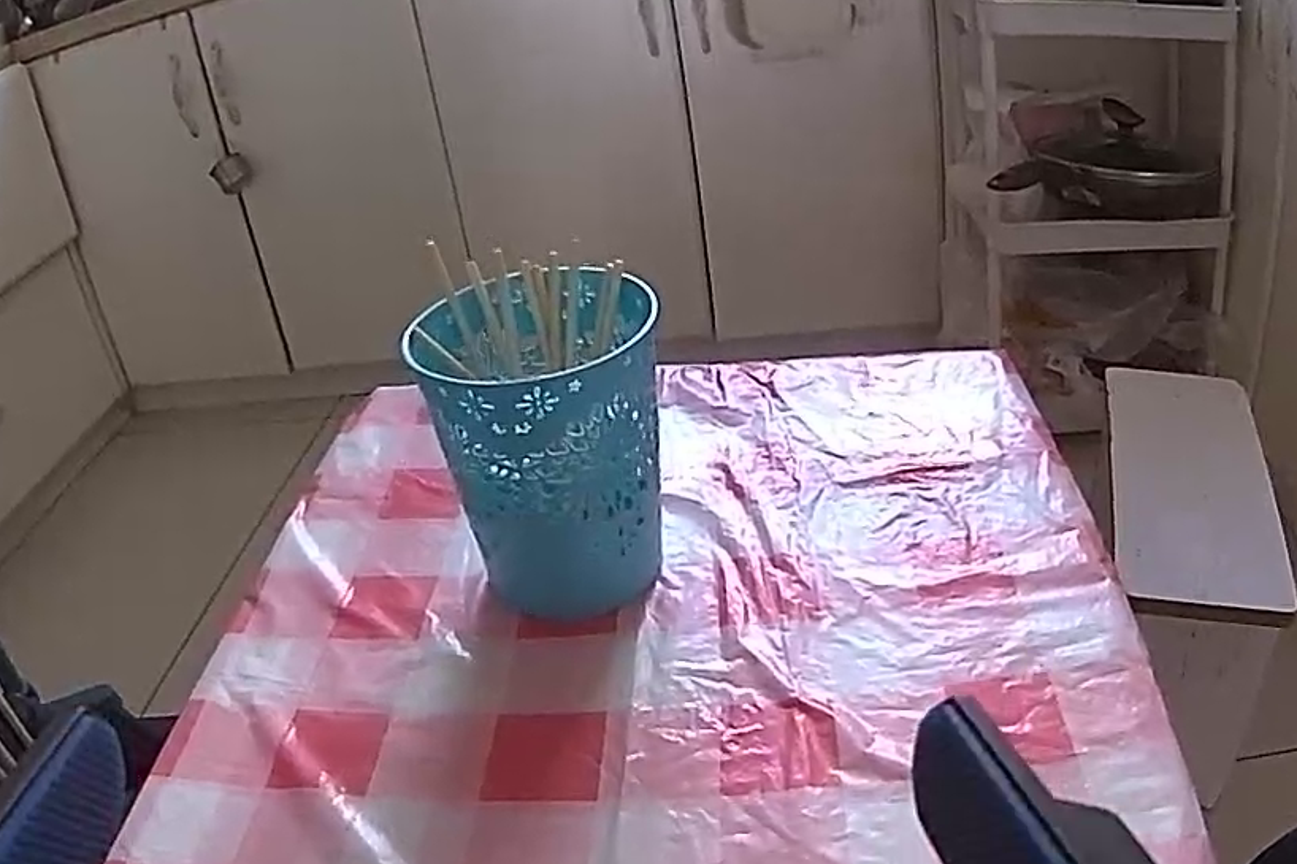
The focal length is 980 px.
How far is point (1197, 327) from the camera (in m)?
1.104
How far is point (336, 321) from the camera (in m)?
1.656
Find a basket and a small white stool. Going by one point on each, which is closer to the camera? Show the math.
Basket: pixel (550, 458), depth ≈ 46.3 cm
Small white stool: pixel (1194, 501), depth ≈ 71.4 cm
Compare the depths: 46.3 < 71.4
Answer: basket
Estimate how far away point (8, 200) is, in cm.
144.0
